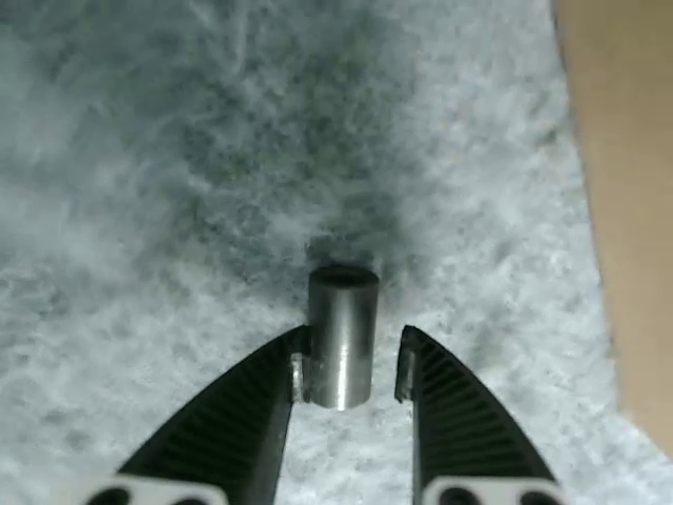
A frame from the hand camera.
### What's the minimum gripper opening that fits around the sleeve near column 342, row 316 in mm? Return JSON.
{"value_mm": 16}

### Please tell me how long the sleeve near column 342, row 316 is. Use mm. Return JSON.
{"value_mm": 36}

### How far is the sleeve near column 342, row 316 from me, looking through this camera in mm? Return JSON.
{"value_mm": 113}

